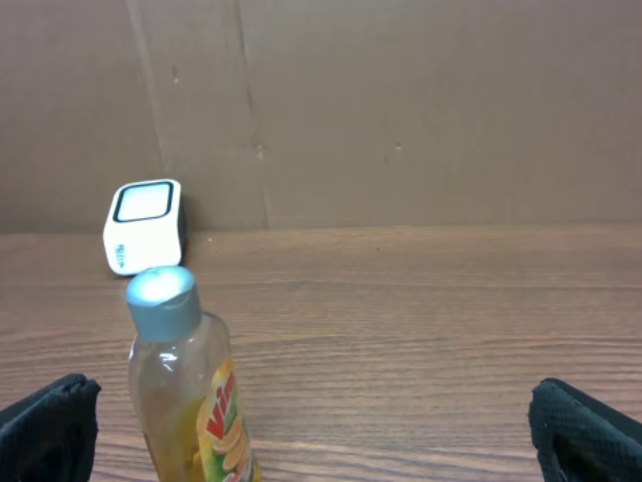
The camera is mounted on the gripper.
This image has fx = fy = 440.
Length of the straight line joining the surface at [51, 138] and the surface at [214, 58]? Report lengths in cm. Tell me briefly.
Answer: Straight line: 29.0cm.
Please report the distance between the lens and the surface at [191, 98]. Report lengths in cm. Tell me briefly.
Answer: Its depth is about 59.3cm.
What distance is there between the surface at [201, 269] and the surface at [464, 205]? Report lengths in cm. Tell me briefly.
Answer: roughly 37.0cm
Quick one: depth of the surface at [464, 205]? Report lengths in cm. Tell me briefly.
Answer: Close to 60.9cm.
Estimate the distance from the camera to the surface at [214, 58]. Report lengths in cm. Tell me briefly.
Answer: Roughly 56.5cm.
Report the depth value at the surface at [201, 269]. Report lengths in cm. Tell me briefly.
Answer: The camera is 55.9cm from the surface at [201, 269].
